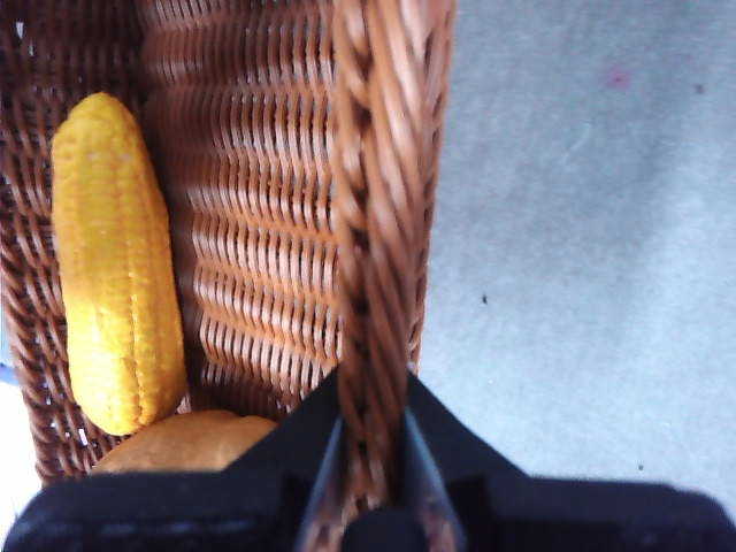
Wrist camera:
Input: Which of the spot at (652, 459) and the spot at (131, 191) is the camera farther from?
Output: the spot at (652, 459)
Input: Which is the closer of the two, the spot at (191, 23) or the spot at (566, 243)?
Output: the spot at (191, 23)
Input: Please compare the spot at (238, 412) and the spot at (676, 383) and say which is nearer to the camera.
Output: the spot at (238, 412)
Input: Give me the range from the camera to the spot at (24, 52).
Output: 19.4 cm
Input: If I drew a straight line from the spot at (652, 459) to the spot at (566, 243), how long would it be?
Output: 13.2 cm
Input: Calculate the distance from the spot at (24, 52) to the spot at (131, 191).
Output: 6.9 cm
